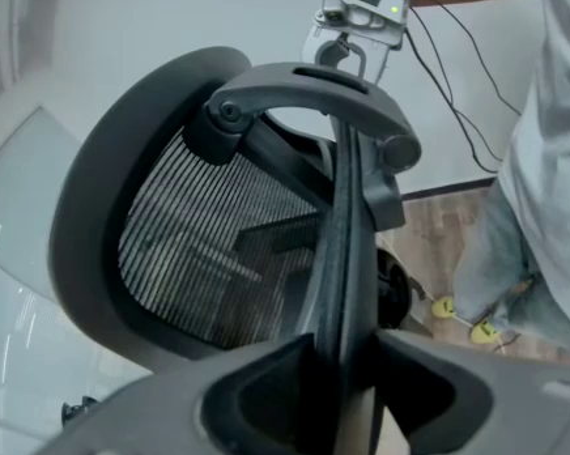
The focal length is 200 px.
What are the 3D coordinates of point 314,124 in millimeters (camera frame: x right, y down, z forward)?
(138, -550, 988)

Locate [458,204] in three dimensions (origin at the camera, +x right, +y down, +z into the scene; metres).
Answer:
(1.012, -0.155, 0.883)

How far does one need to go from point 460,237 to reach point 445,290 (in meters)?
0.323

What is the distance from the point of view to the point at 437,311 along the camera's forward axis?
67.0 cm

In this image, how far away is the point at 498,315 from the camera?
458 millimetres

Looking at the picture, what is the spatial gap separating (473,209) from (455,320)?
2.175 feet

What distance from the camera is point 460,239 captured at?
0.786 meters

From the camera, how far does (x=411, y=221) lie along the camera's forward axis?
3.381 feet

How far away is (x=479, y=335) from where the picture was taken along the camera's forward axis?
0.487 m

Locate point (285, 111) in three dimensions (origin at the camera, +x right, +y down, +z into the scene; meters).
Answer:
(-0.018, -0.610, 0.981)

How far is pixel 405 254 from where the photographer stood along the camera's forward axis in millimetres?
954

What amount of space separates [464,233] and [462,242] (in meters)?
0.061

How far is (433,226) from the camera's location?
3.030ft

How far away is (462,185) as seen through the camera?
90.5 centimetres

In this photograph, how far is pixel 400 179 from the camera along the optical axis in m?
1.090
